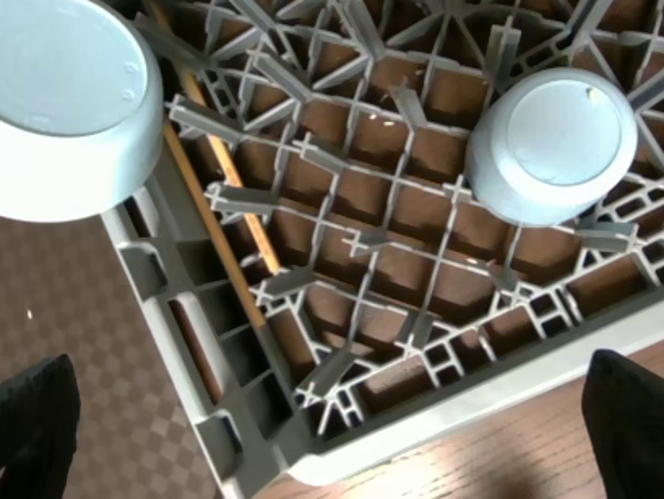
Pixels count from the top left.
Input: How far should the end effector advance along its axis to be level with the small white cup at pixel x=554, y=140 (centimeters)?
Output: roughly 13.3 cm
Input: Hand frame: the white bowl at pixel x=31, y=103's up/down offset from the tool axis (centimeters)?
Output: up 1.7 cm
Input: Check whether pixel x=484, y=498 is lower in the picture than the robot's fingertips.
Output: yes
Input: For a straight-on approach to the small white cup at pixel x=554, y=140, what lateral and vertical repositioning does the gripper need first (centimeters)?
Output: right 8.8 cm, up 0.6 cm
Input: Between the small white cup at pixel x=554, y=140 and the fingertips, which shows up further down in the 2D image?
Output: the fingertips
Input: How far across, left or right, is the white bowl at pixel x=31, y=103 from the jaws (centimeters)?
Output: left 13.0 cm
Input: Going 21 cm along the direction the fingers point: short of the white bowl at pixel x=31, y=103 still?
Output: no
